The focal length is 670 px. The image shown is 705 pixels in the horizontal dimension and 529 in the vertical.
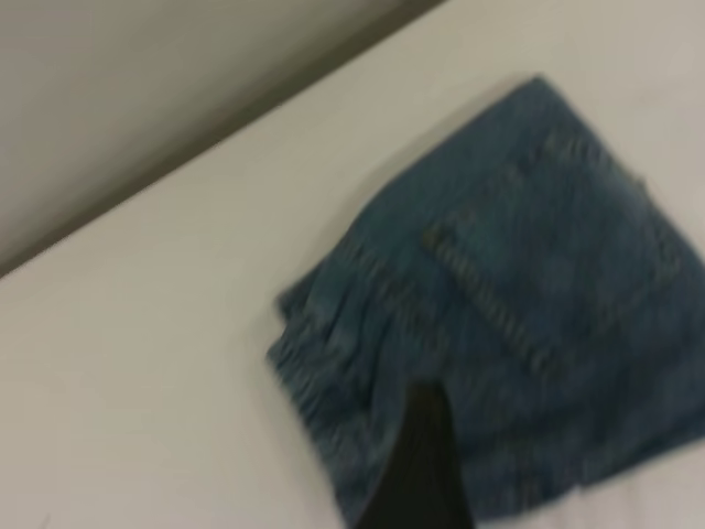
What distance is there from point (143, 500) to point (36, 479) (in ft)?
0.283

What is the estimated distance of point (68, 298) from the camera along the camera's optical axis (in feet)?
1.735

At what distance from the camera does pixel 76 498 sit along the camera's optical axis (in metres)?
0.490

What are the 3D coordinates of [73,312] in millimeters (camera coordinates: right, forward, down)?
(-221, 525, 31)

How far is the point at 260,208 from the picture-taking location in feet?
1.684

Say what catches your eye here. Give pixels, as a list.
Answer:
- waistband [332, 365]

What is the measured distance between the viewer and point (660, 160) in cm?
45.9

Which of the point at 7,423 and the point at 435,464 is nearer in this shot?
the point at 435,464

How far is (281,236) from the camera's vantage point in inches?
19.90

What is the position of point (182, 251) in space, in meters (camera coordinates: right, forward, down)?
(-0.137, 0.519, -0.016)

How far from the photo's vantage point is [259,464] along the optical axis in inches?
18.51

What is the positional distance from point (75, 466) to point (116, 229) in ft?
0.591

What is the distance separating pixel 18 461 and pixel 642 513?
435mm

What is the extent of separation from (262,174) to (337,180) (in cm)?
6.0

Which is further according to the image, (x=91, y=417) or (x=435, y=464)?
(x=91, y=417)

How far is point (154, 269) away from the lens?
521 mm

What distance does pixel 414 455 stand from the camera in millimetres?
98
